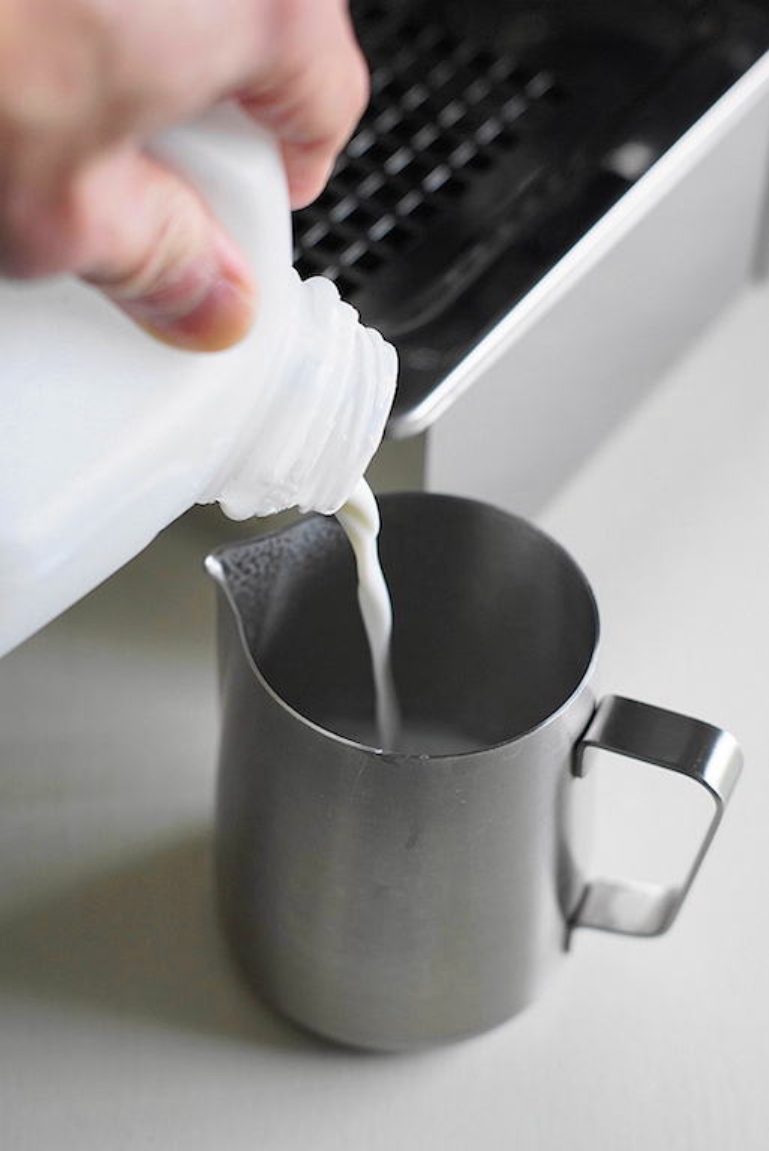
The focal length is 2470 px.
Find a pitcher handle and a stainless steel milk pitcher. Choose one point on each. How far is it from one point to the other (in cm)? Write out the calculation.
Pitcher handle: pixel (675, 756), depth ≈ 49.1 cm
Stainless steel milk pitcher: pixel (423, 826), depth ≈ 47.9 cm
Gap across the image ≈ 5.2 cm
Depth gap = 49.1 − 47.9 = 1.2 cm
Distance = √(gap across the image² + depth gap²) = √(5.2² + 1.2²) = 5.3 cm
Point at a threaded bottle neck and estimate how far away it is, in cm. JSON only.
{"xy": [315, 409], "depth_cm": 45.4}
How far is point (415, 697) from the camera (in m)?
0.60
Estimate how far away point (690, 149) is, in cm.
62.9
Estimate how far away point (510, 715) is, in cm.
58.2
